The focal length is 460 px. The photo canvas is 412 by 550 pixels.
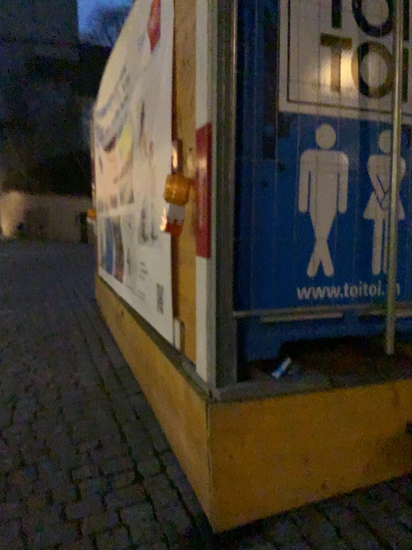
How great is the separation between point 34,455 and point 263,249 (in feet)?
5.26

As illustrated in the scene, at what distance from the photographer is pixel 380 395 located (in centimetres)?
197

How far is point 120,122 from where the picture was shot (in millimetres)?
3789

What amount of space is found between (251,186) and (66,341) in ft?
10.5

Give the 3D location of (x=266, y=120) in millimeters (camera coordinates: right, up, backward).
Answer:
(241, 586, -1807)

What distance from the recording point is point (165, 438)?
2445mm

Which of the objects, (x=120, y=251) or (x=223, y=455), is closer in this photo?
(x=223, y=455)

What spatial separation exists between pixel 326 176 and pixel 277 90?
411 mm

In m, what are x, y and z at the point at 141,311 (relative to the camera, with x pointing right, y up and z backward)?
(-0.42, -0.28, -3.01)

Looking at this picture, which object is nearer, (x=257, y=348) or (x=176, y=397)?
(x=257, y=348)

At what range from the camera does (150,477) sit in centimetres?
212

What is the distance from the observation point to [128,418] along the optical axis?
107 inches

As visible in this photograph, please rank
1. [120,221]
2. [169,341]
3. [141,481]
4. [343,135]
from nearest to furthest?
1. [343,135]
2. [141,481]
3. [169,341]
4. [120,221]

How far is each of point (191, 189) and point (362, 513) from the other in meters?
1.47

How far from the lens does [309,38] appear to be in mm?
1860

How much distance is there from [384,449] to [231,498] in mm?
718

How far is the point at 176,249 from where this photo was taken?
224cm

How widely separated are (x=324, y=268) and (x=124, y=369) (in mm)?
2054

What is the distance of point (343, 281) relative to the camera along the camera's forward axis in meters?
2.03

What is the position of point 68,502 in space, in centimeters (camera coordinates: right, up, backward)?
(-59, -101, -198)

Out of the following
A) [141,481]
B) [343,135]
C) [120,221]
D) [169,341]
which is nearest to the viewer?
[343,135]

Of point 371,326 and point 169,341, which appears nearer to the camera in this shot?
point 371,326

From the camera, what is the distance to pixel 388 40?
1.89 meters
